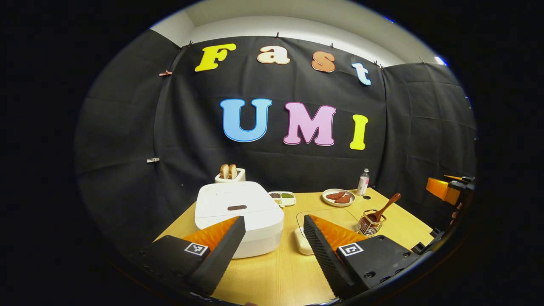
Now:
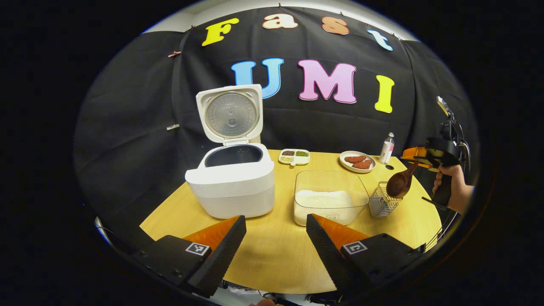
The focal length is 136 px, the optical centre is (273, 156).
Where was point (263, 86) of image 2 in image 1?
[250, 129]
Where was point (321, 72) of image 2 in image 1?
[305, 116]
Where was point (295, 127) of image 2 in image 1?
[278, 170]
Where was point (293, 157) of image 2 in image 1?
[280, 199]
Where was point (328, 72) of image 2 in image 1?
[311, 115]
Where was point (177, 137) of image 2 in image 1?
[157, 172]
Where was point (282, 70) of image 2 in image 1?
[270, 112]
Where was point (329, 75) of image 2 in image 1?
[311, 118]
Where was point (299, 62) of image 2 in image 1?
[286, 104]
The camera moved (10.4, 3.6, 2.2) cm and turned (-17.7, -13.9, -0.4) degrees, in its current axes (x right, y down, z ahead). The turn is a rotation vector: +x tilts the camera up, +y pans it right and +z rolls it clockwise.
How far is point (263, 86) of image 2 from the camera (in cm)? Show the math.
Match in image 1: (250, 129)
Lens distortion: too large to triangulate
Estimated depth ~ 70.7 cm
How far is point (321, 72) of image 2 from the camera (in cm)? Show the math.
Match in image 1: (305, 116)
Lens distortion: too large to triangulate
Estimated depth ~ 59.2 cm
